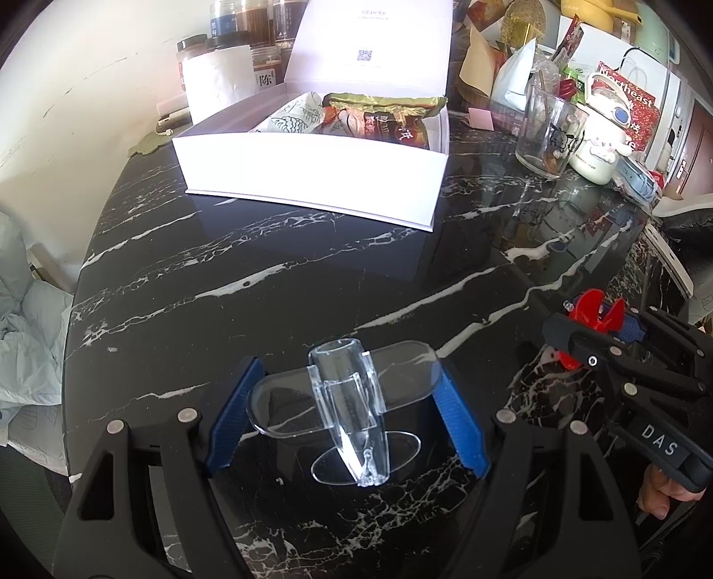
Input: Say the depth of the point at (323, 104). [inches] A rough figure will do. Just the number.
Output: 8
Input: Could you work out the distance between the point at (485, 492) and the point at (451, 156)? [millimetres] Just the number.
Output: 314
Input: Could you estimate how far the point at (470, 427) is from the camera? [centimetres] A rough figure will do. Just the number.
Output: 7
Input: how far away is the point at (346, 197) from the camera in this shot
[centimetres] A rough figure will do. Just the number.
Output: 19
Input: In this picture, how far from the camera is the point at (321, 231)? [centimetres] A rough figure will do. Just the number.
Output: 19
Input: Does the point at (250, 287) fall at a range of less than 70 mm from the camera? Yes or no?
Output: No
